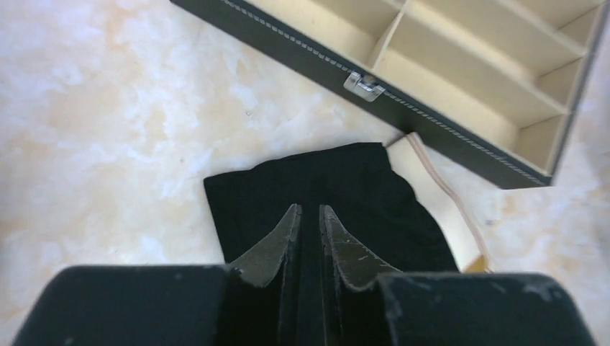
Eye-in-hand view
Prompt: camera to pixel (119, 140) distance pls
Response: 0.232 meters.

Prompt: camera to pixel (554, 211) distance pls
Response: 0.297 meters.

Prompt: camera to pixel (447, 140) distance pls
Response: 0.252 meters.

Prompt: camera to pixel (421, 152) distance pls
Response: 0.272 meters.

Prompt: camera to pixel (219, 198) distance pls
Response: 0.237 meters.

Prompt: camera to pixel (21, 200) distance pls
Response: 0.216 meters.

